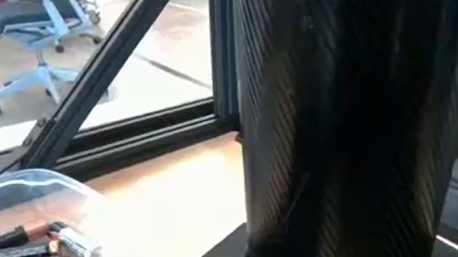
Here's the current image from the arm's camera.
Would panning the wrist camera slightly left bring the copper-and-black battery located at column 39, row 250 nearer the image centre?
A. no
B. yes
B
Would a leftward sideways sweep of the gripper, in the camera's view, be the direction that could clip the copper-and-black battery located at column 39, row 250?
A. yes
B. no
A
